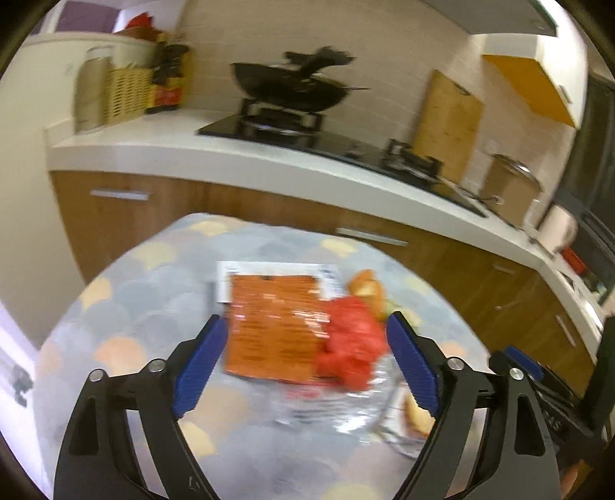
Is the orange packet seen at (275, 327) farther from the camera than the point at (347, 75), or is it the other way around?
the point at (347, 75)
depth of the red plastic bag seen at (352, 346)
approx. 0.186 m
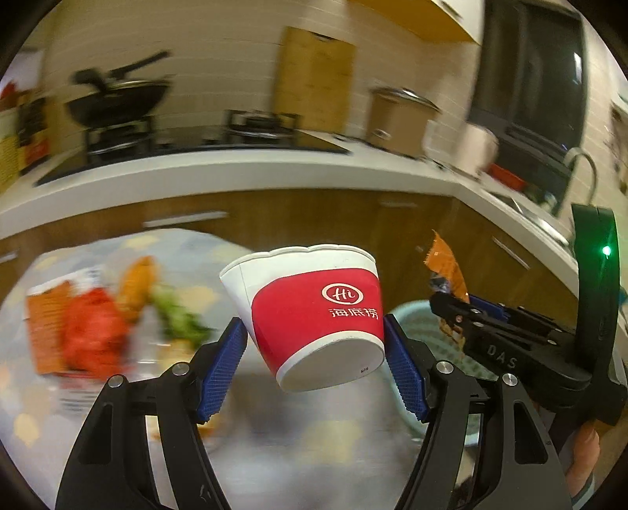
Is the point at (146, 225) farther from the camera than the point at (223, 221), or is it the other way around?
the point at (223, 221)
depth of the red-and-white paper cup seen at (314, 314)
approx. 0.093 m
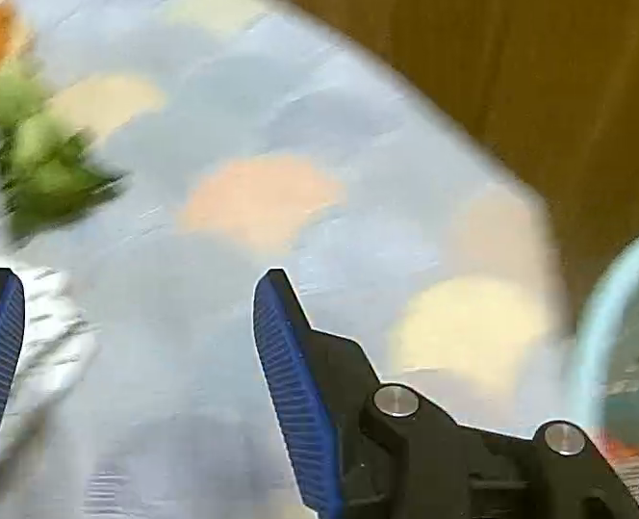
Is the patterned worktop seen at (242, 116) farther from the camera than the point at (457, 126), or is it the other way around?
the point at (457, 126)
depth of the point at (588, 282)
approx. 0.823 m
